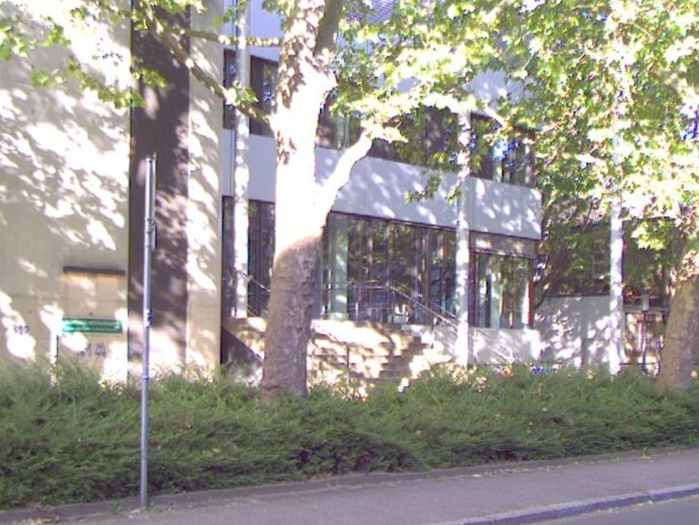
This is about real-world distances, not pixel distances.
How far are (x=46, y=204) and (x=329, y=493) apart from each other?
937cm

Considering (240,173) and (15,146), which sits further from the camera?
(240,173)

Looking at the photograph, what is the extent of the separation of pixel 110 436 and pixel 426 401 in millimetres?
5171

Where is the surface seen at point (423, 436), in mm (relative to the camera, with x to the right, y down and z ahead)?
(934, 2147, 12606)

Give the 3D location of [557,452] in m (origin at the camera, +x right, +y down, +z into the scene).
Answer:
(2.89, 2.56, 13.84)

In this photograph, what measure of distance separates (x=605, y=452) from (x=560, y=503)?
4470mm

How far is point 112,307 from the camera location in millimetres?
18086

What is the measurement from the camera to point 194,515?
8.73 m

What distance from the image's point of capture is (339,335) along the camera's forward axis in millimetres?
22157

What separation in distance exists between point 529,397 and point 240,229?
8.58 m

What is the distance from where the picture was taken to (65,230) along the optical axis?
57.5 ft

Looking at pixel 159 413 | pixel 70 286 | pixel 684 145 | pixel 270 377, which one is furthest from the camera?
pixel 70 286

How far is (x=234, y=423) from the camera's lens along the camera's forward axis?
10.6 m

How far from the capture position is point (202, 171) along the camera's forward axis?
19705 mm

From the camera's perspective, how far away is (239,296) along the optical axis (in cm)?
2135

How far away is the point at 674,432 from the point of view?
16097 mm

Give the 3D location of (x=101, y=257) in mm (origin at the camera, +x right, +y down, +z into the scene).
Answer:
(-4568, -103, 17989)

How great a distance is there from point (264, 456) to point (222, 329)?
35.5 ft

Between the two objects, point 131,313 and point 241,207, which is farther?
point 241,207

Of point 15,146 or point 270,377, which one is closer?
point 270,377

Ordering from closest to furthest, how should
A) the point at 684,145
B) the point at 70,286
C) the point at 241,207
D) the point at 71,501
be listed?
1. the point at 71,501
2. the point at 684,145
3. the point at 70,286
4. the point at 241,207

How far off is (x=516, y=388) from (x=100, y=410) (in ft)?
25.2

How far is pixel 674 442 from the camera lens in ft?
52.6
